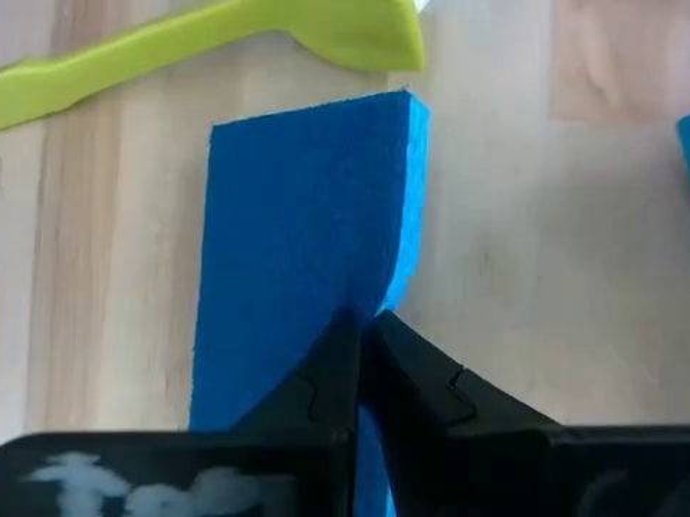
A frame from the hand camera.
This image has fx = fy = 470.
Quick one: how much further out is point [222, 276] than point [259, 411]? Use inches.
Just about 2.5 inches.
Quick one: how much further out is point [173, 361] than point [370, 181]? Use inches.
Just about 1.5 inches.
Quick one: how much further out is point [295, 79] than point [292, 239]? Use inches.
Just about 1.1 inches.
How far from the camera would you say point [476, 269] is? Use inches.
Close to 5.0 inches.
how far away is point [370, 181] from point [292, 239]
Use inches.
Just about 0.9 inches.
